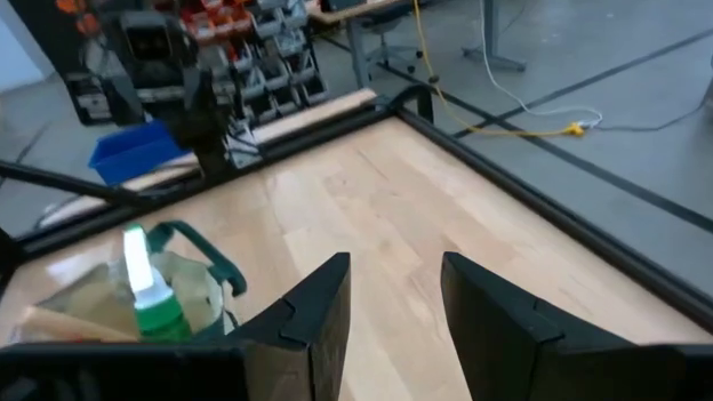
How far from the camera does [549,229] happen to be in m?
0.443

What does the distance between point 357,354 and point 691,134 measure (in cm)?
232.3

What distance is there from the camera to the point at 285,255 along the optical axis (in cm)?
50.5

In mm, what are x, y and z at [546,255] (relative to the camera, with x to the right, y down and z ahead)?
(216, 62, 413)

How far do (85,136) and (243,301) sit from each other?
402.6 centimetres

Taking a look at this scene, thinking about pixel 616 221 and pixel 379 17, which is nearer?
pixel 616 221

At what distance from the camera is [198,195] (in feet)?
2.210

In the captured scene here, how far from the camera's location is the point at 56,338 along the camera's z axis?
28.4 cm

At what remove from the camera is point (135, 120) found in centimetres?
41.4

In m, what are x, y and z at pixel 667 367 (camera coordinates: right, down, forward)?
(0.031, 0.016, 0.035)

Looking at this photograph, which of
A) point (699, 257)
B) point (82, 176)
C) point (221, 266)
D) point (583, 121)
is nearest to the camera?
point (221, 266)

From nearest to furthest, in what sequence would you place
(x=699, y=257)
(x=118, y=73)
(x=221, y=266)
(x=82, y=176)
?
(x=221, y=266)
(x=118, y=73)
(x=699, y=257)
(x=82, y=176)

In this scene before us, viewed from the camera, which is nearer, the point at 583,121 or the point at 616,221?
the point at 616,221

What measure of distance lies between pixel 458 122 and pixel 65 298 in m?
2.397

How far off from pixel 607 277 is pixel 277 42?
2.188 metres

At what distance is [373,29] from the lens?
3330mm

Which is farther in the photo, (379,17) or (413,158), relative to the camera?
(379,17)

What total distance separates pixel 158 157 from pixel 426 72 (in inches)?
88.68

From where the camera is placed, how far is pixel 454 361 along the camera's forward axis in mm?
343

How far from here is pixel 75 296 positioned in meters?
0.320

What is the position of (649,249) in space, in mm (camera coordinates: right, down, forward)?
(1125, 189, 1387)

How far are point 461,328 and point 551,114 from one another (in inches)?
101.00

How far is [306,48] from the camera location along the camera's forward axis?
2.263 m
